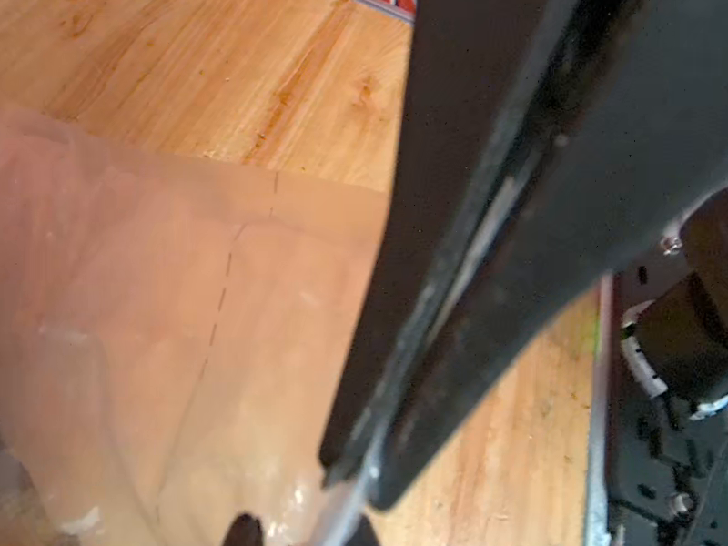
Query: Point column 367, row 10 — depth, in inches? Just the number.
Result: 21.2
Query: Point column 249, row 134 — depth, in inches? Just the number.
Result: 16.8
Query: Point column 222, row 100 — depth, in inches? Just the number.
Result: 17.1
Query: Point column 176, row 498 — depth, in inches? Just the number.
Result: 11.8
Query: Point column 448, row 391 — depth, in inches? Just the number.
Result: 3.4
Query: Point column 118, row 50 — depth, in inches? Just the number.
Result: 16.9
